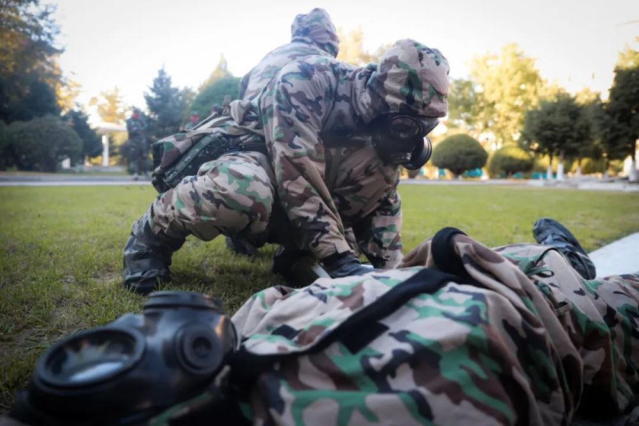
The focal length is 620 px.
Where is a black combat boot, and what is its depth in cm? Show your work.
Position in the image: (147, 257)
Endpoints: (140, 294), (148, 212)
Apparent size = √((148 - 140)² + (294 - 212)²) = 82 px
Actual size ≈ 27.7 cm
Distance from the camera = focal length × actual size / apparent size = 620 × 27.7 / 82 = 209.4 cm
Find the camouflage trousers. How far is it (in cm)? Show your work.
Position in the image: (219, 199)
Endpoints: (151, 223), (274, 180)
Apparent size = √((274 - 151)² + (223 - 180)²) = 130 px
Actual size ≈ 41.2 cm
Distance from the camera = focal length × actual size / apparent size = 620 × 41.2 / 130 = 196.5 cm
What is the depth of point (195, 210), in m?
1.941
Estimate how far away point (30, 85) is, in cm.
172.6
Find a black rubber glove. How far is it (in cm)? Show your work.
Position in the image: (344, 265)
Endpoints: (321, 262), (374, 269)
Apparent size = √((374 - 321)² + (269 - 262)²) = 53 px
Actual size ≈ 16.3 cm
Distance from the camera = focal length × actual size / apparent size = 620 × 16.3 / 53 = 190.7 cm
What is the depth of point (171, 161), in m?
2.157
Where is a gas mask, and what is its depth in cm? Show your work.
Position in the image: (403, 139)
Endpoints: (370, 131), (432, 146)
Apparent size = √((432 - 370)² + (146 - 131)²) = 64 px
Actual size ≈ 21.5 cm
Distance from the camera = focal length × actual size / apparent size = 620 × 21.5 / 64 = 208.3 cm
